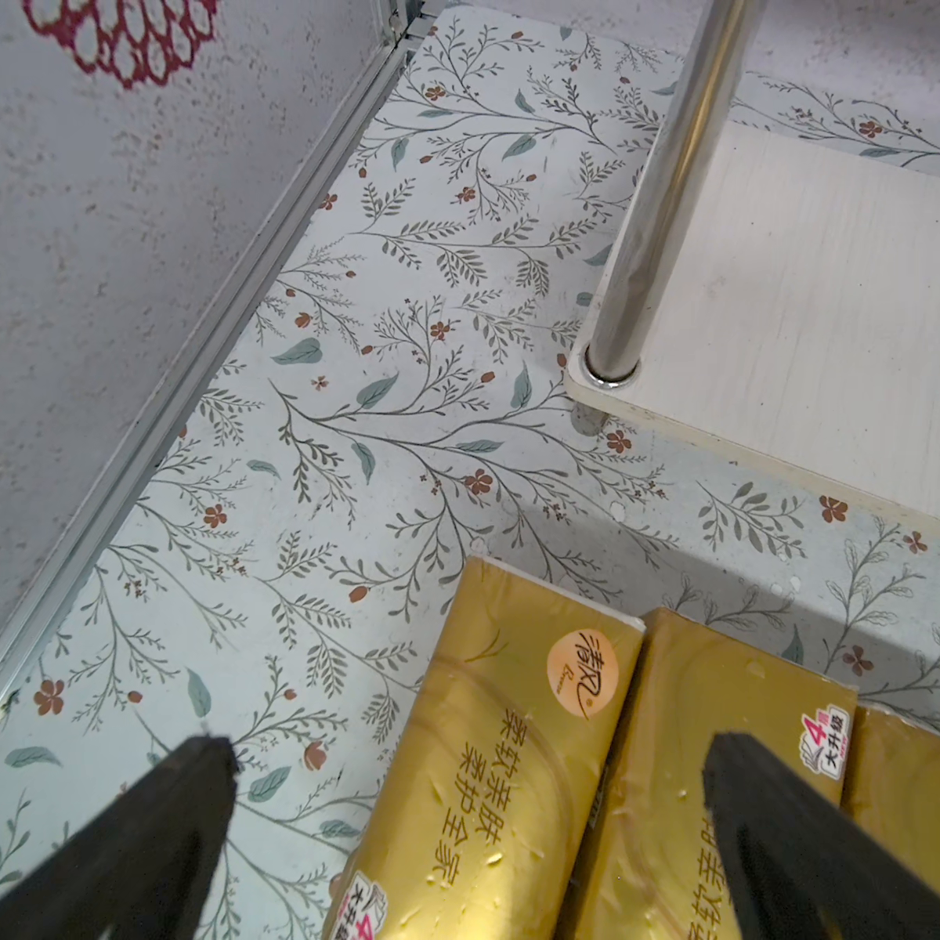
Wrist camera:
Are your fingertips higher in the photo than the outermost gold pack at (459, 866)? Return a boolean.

True

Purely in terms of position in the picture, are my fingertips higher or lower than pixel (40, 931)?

Higher

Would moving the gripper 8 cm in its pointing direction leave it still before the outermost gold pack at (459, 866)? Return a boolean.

False

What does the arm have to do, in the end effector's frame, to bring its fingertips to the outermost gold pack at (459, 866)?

Left 0.8 cm; down 11.9 cm; forward 4.6 cm

